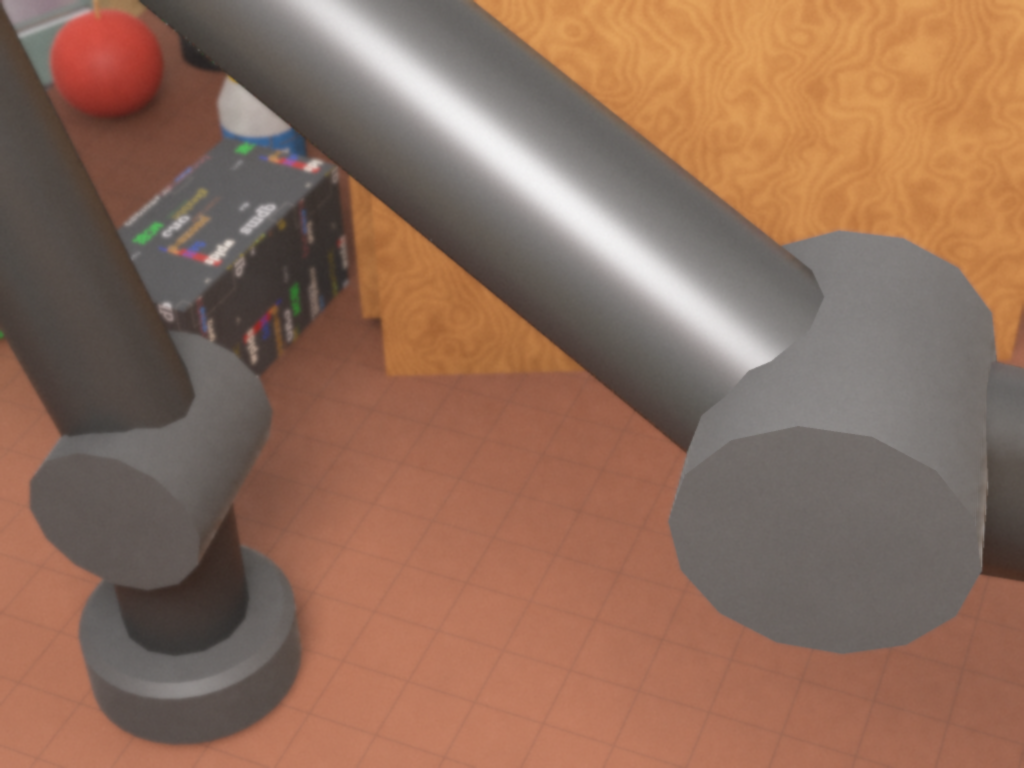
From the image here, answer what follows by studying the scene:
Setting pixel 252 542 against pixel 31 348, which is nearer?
pixel 31 348

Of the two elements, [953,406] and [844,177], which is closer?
[953,406]

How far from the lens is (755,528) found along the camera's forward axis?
13.98 inches

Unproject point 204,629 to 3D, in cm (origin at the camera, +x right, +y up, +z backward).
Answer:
(-11.5, -9.2, -64.4)

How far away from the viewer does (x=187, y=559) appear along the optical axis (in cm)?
59.4

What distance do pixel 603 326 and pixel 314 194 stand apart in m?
0.484

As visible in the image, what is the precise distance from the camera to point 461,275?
793 millimetres

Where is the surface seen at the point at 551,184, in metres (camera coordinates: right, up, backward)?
(0.008, 0.042, -0.365)

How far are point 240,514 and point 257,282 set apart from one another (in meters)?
0.115

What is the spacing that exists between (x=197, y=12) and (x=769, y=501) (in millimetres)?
167

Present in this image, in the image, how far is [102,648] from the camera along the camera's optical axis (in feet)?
2.141

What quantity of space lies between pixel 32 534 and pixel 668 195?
466 millimetres

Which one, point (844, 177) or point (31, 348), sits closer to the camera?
point (31, 348)

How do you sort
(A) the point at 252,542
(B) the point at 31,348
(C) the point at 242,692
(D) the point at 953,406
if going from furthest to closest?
(A) the point at 252,542, (C) the point at 242,692, (B) the point at 31,348, (D) the point at 953,406

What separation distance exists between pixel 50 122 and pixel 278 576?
0.219 meters

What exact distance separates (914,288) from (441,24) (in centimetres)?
11.8

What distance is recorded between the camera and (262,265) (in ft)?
2.639

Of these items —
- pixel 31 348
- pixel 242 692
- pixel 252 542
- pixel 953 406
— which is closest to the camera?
pixel 953 406

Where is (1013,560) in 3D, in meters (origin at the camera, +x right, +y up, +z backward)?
(0.112, -0.039, -0.382)

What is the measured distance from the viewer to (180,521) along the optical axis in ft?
1.911

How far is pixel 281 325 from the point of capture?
83.6 cm

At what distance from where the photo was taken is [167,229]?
0.803 metres

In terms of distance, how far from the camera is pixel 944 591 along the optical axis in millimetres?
352
